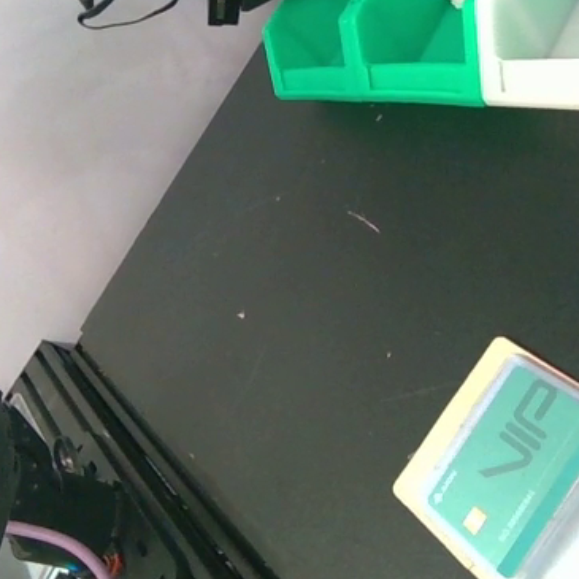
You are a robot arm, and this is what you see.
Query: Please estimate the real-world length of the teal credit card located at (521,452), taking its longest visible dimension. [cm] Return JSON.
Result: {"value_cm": 8.9}
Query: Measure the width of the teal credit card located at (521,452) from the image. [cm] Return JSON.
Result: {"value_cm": 6.0}
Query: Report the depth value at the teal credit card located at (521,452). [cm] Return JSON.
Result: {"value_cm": 30.1}
